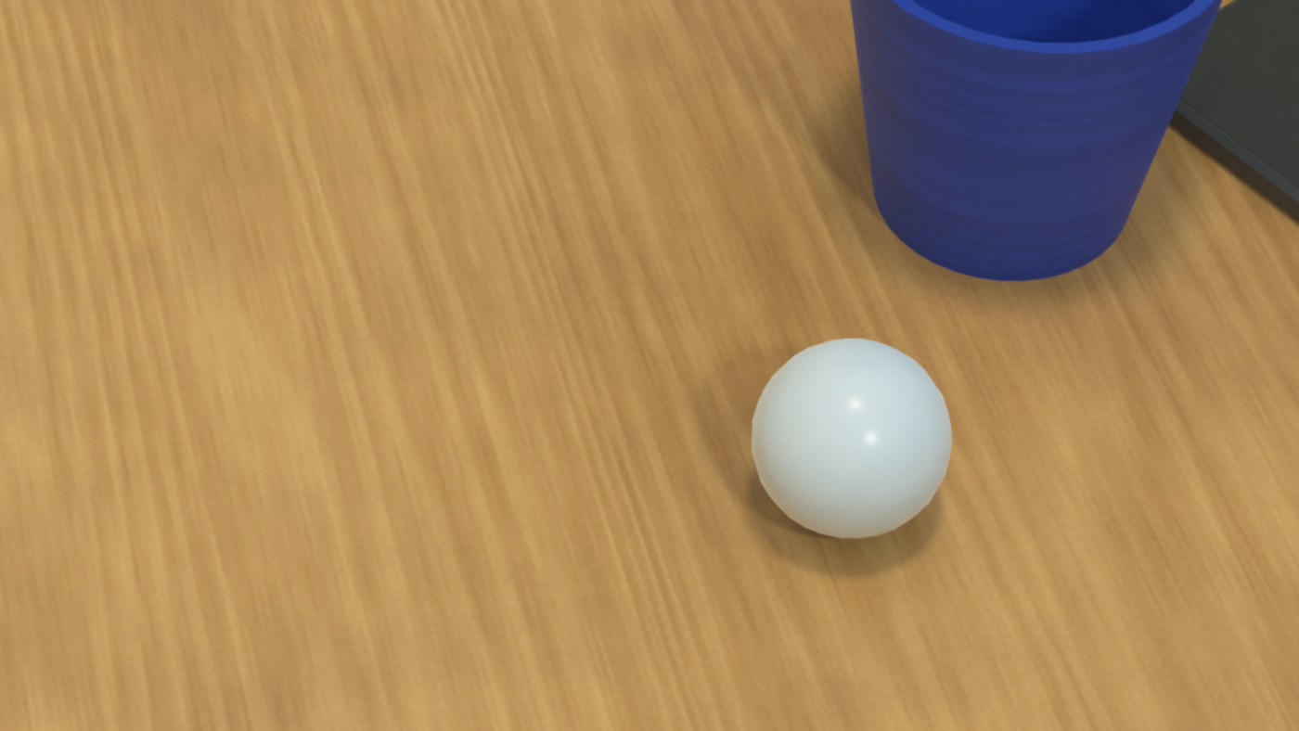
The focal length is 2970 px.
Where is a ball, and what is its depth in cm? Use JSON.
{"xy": [851, 438], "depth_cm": 57.2}
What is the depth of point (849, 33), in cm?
70.4
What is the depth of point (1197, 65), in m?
0.69
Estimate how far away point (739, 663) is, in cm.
57.8
